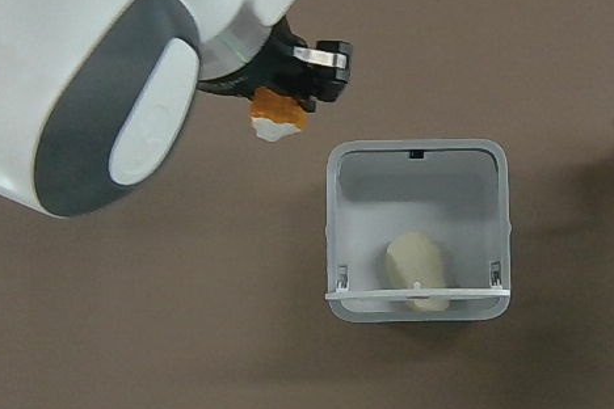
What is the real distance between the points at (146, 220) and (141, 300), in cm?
7.5
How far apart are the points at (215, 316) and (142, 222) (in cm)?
11.4
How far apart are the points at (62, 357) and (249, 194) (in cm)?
23.0
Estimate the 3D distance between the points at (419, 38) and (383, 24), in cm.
3.7
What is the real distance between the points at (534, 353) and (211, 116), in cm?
38.4
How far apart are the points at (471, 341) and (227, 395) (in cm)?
23.3
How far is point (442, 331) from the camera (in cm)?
84.2
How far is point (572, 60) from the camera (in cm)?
87.4
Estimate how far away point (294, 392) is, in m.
0.840
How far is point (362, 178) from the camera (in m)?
0.853
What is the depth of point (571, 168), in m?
0.860
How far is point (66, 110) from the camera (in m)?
0.361
